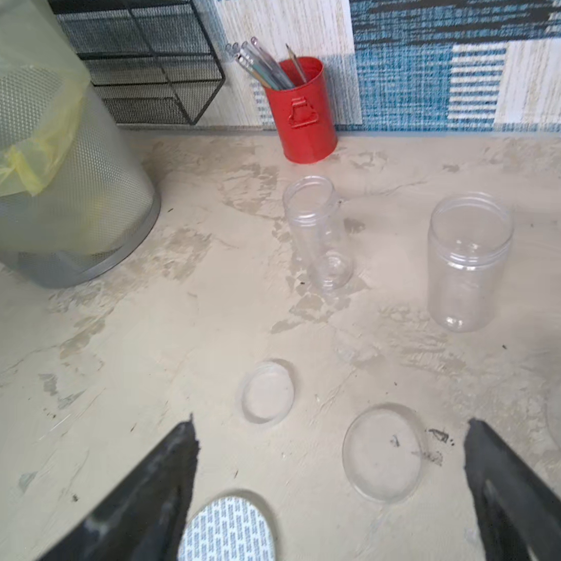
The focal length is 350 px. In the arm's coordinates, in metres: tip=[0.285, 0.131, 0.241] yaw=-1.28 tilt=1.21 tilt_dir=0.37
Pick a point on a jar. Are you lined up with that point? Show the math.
Jar: at (471, 225)
Spot straight below the gripper: (389, 538)
Gap right in the picture ≈ 0.090 m
Gap up in the picture ≈ 0.172 m
Picture right, in the arm's axes = (cos(yaw), sin(yaw)) = (cos(-1.28), sin(-1.28)) = (0.287, -0.958)
Picture up, in the arm's axes = (-sin(yaw), cos(yaw)) = (0.958, 0.287)
Move = gap right × picture right + gap up × picture up = 0.090 × (0.287, -0.958) + 0.172 × (0.958, 0.287) = (0.191, -0.037) m
Target = tip + move = (0.285, 0.131) + (0.191, -0.037) = (0.476, 0.094) m
Length of the move = √(0.191² + (-0.037)²) = 0.195 m
Lined up (within 0.02 m)? 0.195 ≥ 0.02, so no
